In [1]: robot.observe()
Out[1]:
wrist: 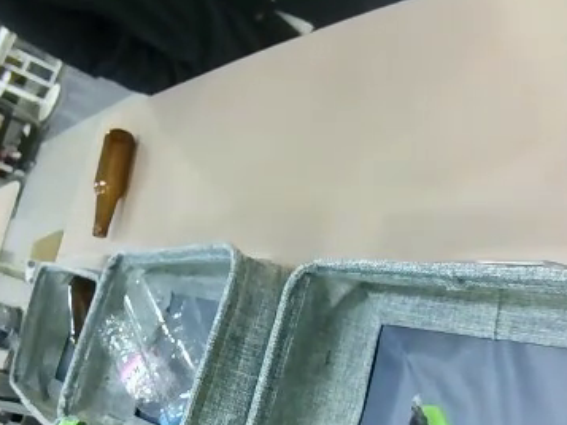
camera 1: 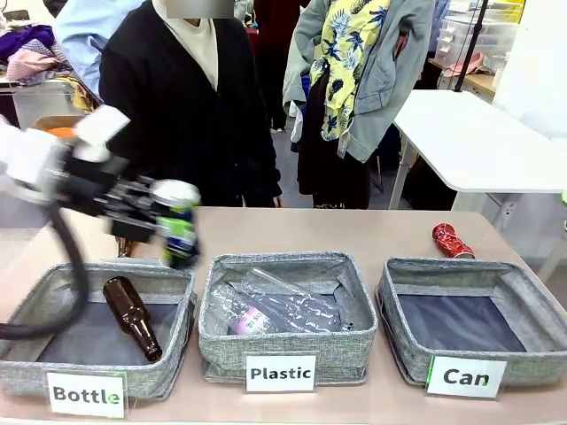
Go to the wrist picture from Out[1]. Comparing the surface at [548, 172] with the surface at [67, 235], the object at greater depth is the surface at [67, 235].
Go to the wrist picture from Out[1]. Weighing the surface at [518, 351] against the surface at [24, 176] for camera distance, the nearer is the surface at [518, 351].
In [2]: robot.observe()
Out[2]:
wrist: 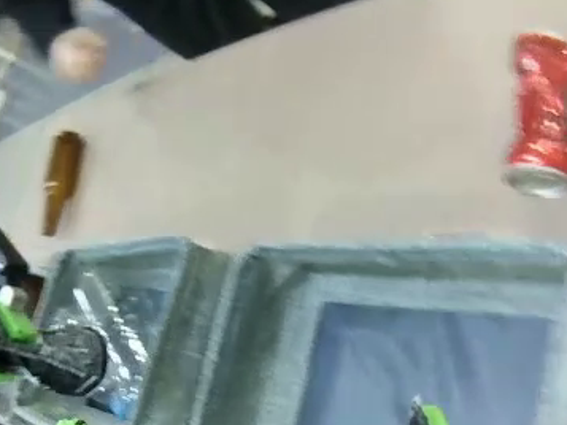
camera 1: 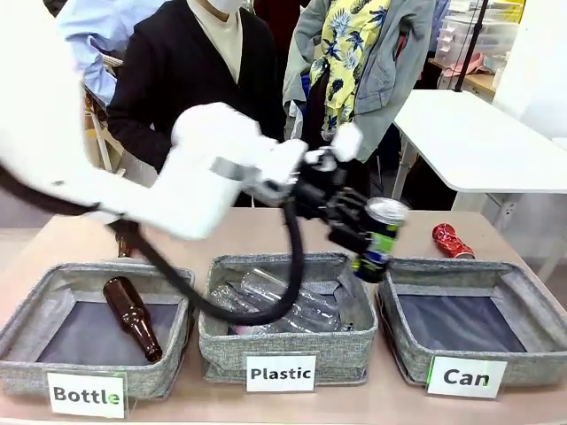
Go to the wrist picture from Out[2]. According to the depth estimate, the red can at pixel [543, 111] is 15.0 inches from the camera.
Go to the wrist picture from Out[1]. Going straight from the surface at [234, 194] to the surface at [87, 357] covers 10.7 inches.
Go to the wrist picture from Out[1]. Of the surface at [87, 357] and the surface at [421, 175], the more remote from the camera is the surface at [87, 357].
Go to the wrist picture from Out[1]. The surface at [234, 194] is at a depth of 27.6 inches.
